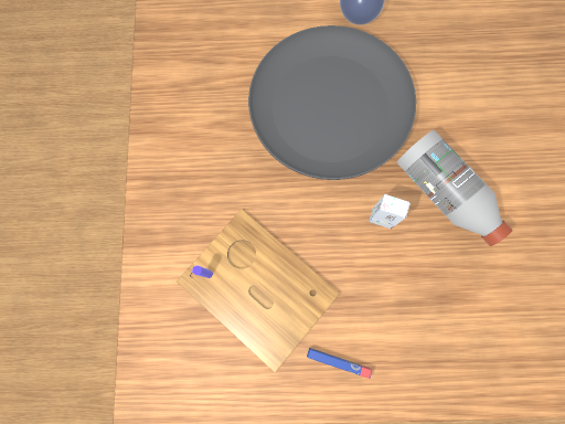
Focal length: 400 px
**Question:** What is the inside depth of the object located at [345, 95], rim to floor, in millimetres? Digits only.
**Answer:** 23

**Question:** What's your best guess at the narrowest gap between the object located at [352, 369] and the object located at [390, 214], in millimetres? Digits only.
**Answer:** 160

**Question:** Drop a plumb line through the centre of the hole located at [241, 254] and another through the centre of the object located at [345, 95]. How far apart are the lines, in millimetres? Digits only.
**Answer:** 218

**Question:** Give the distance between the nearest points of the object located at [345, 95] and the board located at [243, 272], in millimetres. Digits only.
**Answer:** 72

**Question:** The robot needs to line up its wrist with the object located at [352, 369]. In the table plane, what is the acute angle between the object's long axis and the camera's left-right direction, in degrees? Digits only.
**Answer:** 18

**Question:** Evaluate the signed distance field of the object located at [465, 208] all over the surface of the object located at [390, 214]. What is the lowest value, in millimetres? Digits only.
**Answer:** 38

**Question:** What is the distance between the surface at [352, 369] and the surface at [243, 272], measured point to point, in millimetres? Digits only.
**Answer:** 160

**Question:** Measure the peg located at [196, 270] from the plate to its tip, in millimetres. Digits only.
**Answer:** 59

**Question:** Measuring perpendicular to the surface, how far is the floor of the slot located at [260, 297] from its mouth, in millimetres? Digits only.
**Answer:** 7

